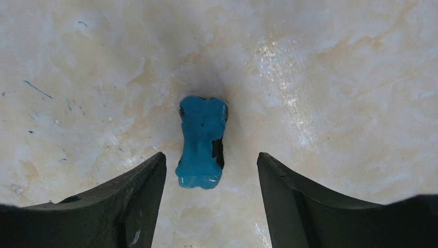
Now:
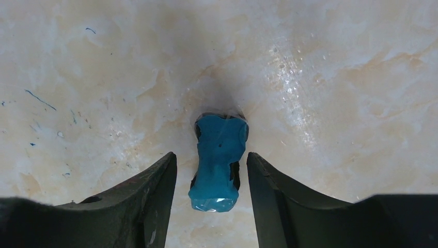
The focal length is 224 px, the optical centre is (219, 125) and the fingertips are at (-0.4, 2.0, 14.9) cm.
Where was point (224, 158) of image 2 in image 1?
[207, 136]
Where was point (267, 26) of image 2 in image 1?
[242, 15]
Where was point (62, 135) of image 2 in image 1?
[59, 122]
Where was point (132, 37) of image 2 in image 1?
[120, 29]
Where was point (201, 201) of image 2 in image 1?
[187, 179]
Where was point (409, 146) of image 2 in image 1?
[378, 123]
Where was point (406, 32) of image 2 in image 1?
[367, 17]
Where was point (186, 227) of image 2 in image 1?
[177, 209]
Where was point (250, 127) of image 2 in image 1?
[230, 108]
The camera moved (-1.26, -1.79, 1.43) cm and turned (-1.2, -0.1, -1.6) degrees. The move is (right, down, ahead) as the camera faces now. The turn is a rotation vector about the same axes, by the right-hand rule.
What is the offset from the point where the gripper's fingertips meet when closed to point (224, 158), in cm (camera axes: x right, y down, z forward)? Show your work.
Same point in image 1: (207, 136)
Lens distortion: small
With the camera's turn undone = (207, 136) rotated by (1.2, 0.1, 1.6) degrees = (207, 131)
Disparity in y = 131 - 158 = -27 px
Pixels from centre = 131 - 125 = 6 px
Depth = (focal length * move down - pixels from centre * move ahead) / disparity = (224 * (-1.79) - 6 * 1.43) / (-27) = (-400.96 - 8.58) / (-27) = -409.54 / (-27) = 15.2 cm
Right of the camera = (x - centre x) * depth / focal length = (224 - 219) * 15.2 / 224 = 0.3 cm
Down from the camera = (y - centre y) * depth / focal length = (158 - 125) * 15.2 / 224 = 2.2 cm
From the fingertips = (right, down, depth) - fingertips = (0.3, 2.2, 15.2) - (-0.4, 2.0, 14.9) = (0.7, 0.2, 0.3) cm
Between the fingers? yes
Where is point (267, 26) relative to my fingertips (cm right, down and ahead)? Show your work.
Same point in image 1: (242, 15)
Lens distortion: small
With the camera's turn undone = (242, 15) rotated by (1.2, 0.1, 1.6) degrees = (246, 10)
Disparity in x = 246 - 267 = -21 px
Pixels from centre = 246 - 219 = 27 px
Depth = (focal length * move right - pixels from centre * move ahead) / disparity = (224 * (-1.26) - 27 * 1.43) / (-21) = (-282.24 - 38.61) / (-21) = -320.85 / (-21) = 15.3 cm
Right of the camera = (x - centre x) * depth / focal length = (267 - 219) * 15.3 / 224 = 3.3 cm
Down from the camera = (y - centre y) * depth / focal length = (26 - 125) * 15.3 / 224 = -6.8 cm
From the fingertips = (right, down, depth) - fingertips = (3.3, -6.8, 15.3) - (-0.4, 2.0, 14.9) = (3.7, -8.8, 0.4) cm
Between the fingers? no
